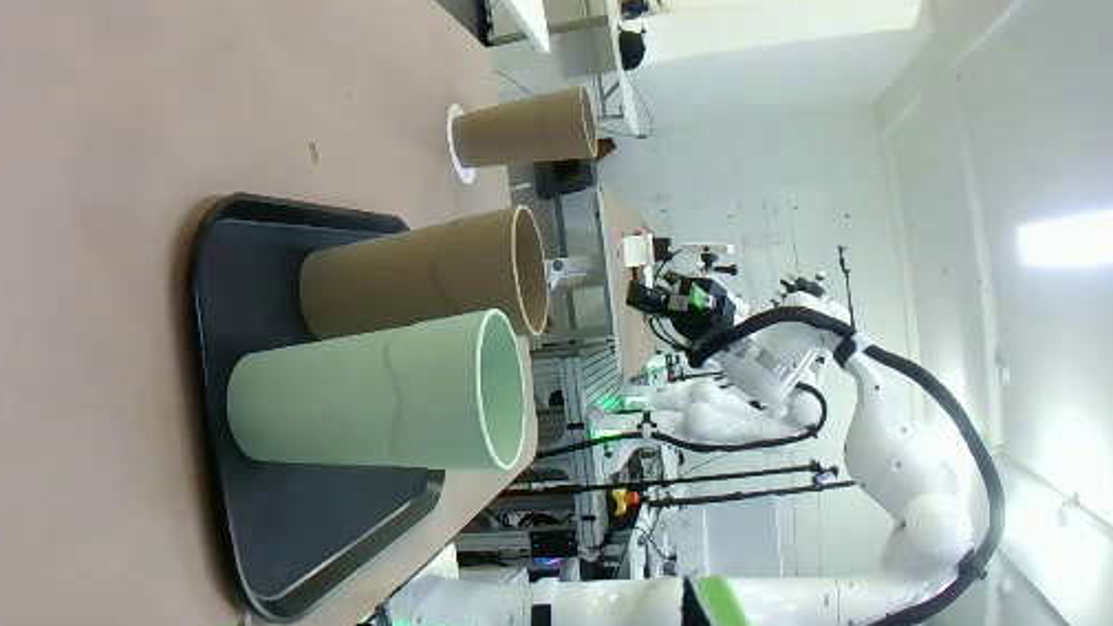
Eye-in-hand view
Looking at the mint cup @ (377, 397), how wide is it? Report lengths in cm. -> 7.1 cm
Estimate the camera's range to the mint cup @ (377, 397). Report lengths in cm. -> 39.8 cm
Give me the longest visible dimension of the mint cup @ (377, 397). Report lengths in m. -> 0.171 m
